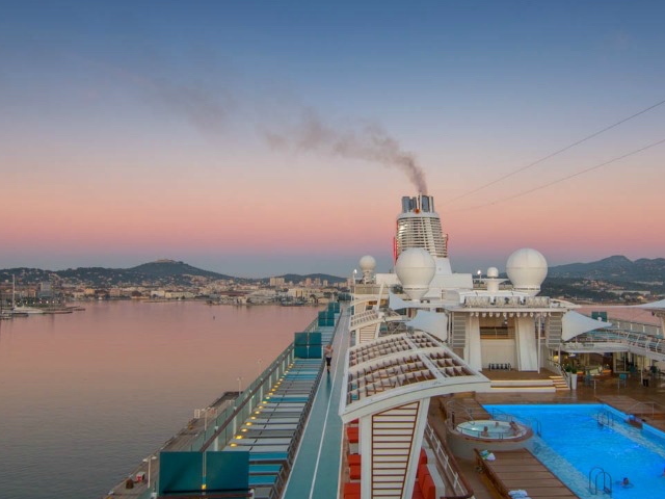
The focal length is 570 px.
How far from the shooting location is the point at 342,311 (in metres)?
52.3

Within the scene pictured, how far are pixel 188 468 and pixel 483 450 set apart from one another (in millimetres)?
6515

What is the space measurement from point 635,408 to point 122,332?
56565mm

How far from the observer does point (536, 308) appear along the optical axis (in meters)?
20.1

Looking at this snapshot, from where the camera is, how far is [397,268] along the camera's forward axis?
2350 cm

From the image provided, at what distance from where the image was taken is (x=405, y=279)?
23.1 meters

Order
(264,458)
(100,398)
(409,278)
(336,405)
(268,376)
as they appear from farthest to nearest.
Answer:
(100,398) → (409,278) → (268,376) → (336,405) → (264,458)

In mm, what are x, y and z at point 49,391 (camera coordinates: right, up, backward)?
(-15301, -7663, -31577)

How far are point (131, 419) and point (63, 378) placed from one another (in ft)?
38.7

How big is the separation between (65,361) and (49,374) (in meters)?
5.69

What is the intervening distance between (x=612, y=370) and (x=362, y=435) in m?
17.8

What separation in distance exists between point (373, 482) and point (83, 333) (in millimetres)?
62230

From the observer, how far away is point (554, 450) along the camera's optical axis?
13.1m

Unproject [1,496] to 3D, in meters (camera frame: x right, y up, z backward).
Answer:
(-10.06, -7.50, -17.94)

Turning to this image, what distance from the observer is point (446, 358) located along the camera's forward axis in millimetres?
8654

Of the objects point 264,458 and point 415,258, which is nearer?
point 264,458

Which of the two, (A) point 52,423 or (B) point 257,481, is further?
(A) point 52,423

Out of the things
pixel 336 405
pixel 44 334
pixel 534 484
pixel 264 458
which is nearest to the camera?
pixel 534 484

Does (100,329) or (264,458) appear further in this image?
(100,329)

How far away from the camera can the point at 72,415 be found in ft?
86.3

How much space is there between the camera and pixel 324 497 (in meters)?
9.87

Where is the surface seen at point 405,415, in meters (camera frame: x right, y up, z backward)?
(0.97, -2.18, -7.62)

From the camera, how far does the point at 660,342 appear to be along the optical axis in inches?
732
